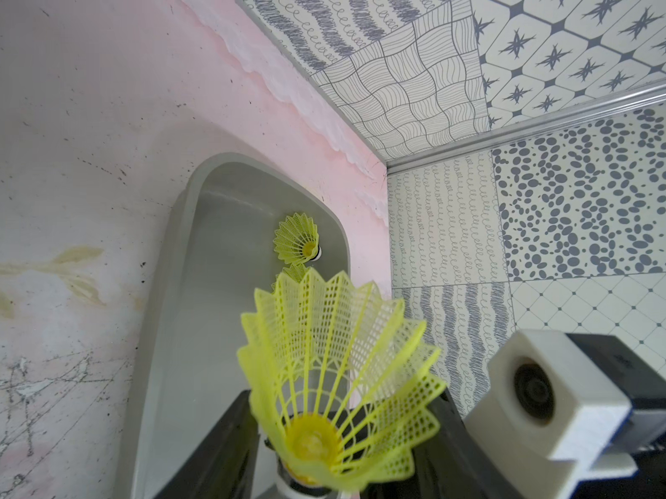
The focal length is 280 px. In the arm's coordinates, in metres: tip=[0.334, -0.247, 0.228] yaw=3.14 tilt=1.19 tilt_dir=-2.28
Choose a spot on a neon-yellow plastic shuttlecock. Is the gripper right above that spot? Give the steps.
Neon-yellow plastic shuttlecock: at (296, 240)
Going straight down, the gripper lands at: (82, 374)
Offset right in the image: about 0.189 m
Offset up in the image: about 0.143 m
Image right, in the arm's axes = (cos(yaw), sin(yaw)) = (cos(3.14), sin(3.14)) = (-1.000, 0.002)
Image up, in the arm's axes = (-sin(yaw), cos(yaw)) = (-0.002, -1.000)
Move = offset right * image right + offset up * image up = 0.189 * (-1.000, 0.002) + 0.143 * (-0.002, -1.000) = (-0.189, -0.143) m
Target = tip + move = (0.334, -0.247) + (-0.189, -0.143) = (0.145, -0.390) m
Length of the move = sqrt((-0.189)^2 + (-0.143)^2) = 0.237 m
Lined up (within 0.02 m)? 0.237 >= 0.02, so no
